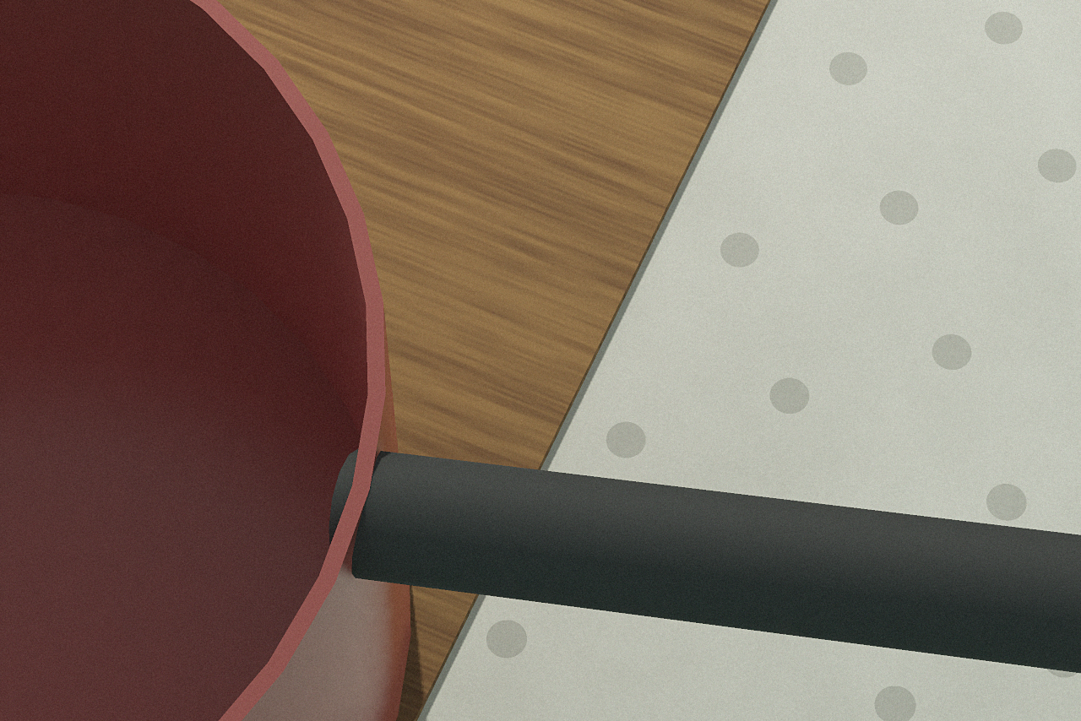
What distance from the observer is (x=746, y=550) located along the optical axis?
1.919 ft

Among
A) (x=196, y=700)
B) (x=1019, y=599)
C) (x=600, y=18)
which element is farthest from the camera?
(x=600, y=18)

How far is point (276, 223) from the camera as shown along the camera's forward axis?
69.7cm

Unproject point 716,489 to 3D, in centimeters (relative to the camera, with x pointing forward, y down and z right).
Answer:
(73.0, 2.6, 3.5)

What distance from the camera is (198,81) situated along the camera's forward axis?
2.209 ft

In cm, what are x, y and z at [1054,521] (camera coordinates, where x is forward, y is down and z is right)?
(72.5, 3.2, 10.3)

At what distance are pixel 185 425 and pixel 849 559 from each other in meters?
0.195

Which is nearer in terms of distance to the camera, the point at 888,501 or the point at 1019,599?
the point at 1019,599

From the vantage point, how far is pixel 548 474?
0.604m

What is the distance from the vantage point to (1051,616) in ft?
1.872

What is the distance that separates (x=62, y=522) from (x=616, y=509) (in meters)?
0.170

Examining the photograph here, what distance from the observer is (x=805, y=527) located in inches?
23.02

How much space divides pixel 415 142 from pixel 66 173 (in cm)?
7.4

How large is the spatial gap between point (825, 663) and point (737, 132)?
0.120 m

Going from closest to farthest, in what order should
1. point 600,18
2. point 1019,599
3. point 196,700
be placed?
point 1019,599, point 196,700, point 600,18

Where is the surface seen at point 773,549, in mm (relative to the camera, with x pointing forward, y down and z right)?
(584, 30, 38)

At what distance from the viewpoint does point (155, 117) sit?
2.303 feet

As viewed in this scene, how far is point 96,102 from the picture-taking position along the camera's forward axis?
710 mm

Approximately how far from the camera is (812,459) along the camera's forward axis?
0.732m

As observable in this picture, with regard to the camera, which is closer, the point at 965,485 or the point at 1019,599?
the point at 1019,599

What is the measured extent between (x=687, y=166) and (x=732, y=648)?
0.107m

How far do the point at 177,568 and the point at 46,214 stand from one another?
8.5 cm
